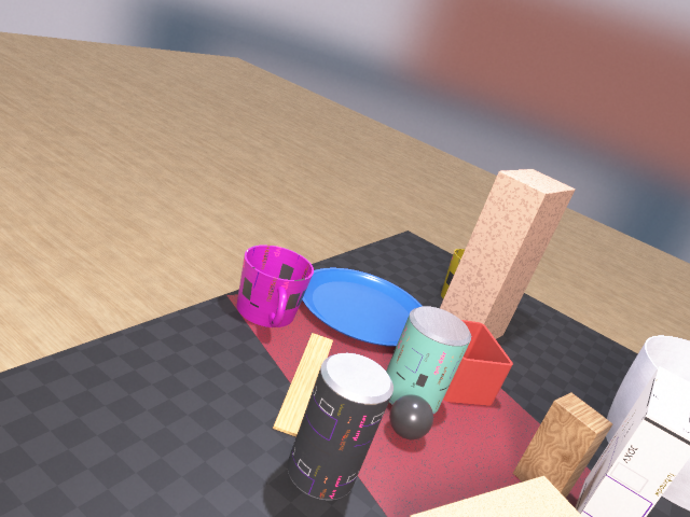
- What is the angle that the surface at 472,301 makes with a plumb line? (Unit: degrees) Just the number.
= 0
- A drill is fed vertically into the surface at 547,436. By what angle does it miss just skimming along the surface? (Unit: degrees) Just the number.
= 0
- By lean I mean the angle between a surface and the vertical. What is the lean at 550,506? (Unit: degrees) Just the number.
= 90
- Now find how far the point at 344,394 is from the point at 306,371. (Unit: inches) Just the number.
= 8
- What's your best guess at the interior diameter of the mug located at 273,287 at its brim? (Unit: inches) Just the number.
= 3
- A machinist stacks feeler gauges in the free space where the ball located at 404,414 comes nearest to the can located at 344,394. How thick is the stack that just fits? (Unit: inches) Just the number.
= 3
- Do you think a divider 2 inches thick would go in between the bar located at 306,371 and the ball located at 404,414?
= Yep.
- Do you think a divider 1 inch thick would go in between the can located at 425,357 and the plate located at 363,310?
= Yep.
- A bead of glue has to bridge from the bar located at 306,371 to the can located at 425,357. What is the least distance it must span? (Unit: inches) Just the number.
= 3
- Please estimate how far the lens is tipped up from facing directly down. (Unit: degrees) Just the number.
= 66
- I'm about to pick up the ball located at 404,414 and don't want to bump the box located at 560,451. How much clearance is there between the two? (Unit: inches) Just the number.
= 4
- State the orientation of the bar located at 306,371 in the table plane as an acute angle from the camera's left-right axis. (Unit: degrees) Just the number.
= 81
